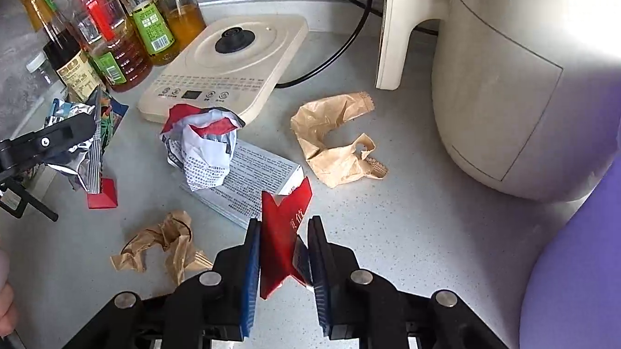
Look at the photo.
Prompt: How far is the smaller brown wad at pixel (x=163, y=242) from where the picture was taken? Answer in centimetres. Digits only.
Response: 20.3

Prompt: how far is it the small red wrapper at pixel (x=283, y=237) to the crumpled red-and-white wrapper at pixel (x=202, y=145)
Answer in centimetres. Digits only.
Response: 10.2

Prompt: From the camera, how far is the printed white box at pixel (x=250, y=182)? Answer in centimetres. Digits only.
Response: 22.5

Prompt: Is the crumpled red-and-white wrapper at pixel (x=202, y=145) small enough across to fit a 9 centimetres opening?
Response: yes

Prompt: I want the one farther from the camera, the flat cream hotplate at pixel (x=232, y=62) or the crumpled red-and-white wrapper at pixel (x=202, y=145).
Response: flat cream hotplate

